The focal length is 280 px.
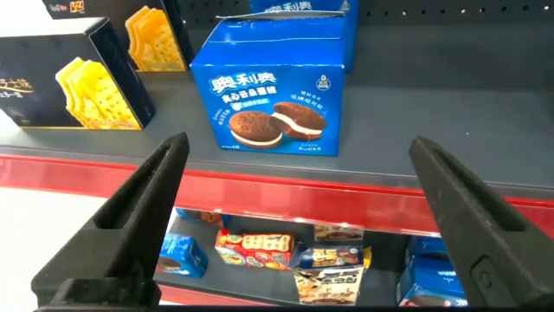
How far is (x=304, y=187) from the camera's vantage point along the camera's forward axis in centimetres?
22.6

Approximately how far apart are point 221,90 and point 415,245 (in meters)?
0.407

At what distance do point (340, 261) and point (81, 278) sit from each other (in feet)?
1.330

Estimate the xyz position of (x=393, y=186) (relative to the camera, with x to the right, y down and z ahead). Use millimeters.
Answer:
(89, 21, 215)

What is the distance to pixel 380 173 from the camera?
21.9 centimetres

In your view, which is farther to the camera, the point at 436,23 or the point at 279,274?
the point at 279,274

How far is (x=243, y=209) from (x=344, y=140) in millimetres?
106

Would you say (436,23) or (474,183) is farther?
(436,23)

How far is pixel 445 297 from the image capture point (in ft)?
1.321

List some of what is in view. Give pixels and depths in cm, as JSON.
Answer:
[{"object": "blue cookie box", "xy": [273, 82], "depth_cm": 19.0}]

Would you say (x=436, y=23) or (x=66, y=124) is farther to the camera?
(x=436, y=23)

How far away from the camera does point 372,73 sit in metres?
0.311

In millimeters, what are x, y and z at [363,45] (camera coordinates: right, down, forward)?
(108, -143, 354)

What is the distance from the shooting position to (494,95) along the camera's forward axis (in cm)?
27.0

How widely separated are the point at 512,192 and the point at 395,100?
0.123 m

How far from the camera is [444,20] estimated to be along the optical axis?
0.372 meters

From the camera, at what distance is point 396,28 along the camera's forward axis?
375 millimetres

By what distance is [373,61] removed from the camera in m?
0.327
